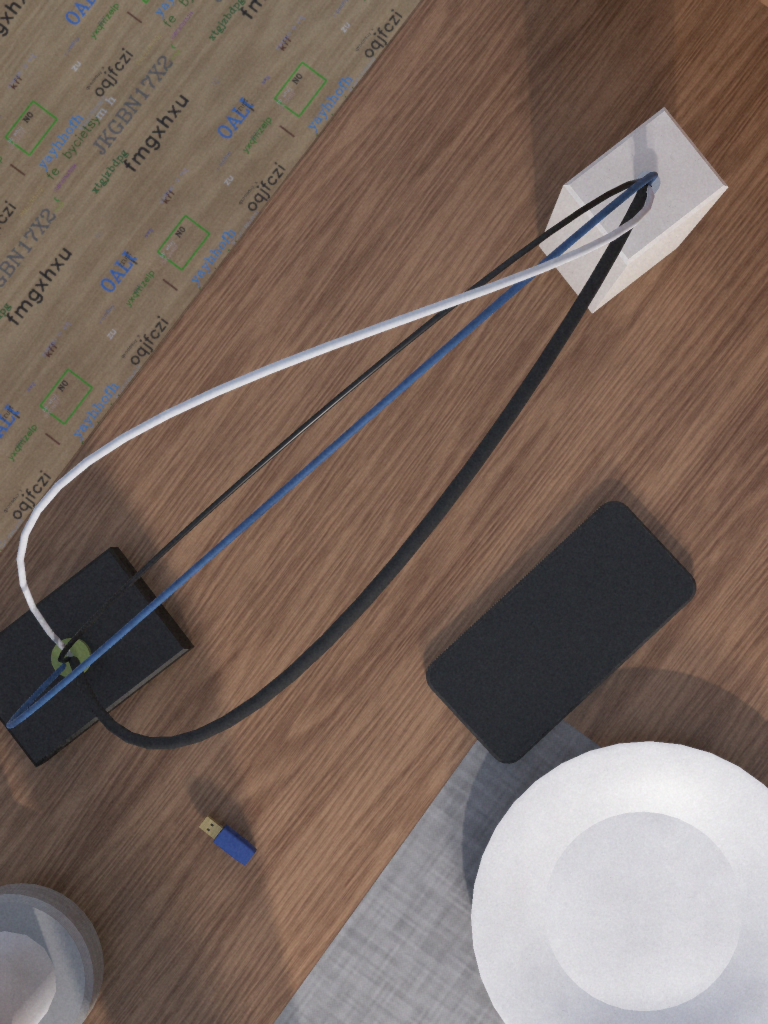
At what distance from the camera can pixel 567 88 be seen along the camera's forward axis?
0.864 meters

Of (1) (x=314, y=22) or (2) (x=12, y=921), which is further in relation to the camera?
(1) (x=314, y=22)

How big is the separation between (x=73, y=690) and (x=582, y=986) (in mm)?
345

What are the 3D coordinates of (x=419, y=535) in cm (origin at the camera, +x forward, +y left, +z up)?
(55.1, -1.4, -0.9)

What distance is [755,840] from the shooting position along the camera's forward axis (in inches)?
32.82

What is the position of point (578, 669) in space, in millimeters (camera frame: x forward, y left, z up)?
(843, -115, -93)

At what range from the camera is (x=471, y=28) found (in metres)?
0.866

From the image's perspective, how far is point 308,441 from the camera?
859 millimetres

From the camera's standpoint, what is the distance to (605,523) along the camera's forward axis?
2.775 feet

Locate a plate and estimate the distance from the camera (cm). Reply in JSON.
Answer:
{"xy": [628, 893], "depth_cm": 84.2}

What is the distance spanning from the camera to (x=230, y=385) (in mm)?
530

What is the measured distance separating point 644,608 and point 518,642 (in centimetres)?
7.7

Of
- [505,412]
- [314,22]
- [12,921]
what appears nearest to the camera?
[505,412]

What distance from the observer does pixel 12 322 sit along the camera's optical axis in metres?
1.554

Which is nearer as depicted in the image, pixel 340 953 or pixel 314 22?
pixel 340 953

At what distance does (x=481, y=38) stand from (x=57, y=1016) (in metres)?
0.627

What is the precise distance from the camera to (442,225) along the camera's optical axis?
862mm

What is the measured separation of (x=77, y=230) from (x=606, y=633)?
3.055ft
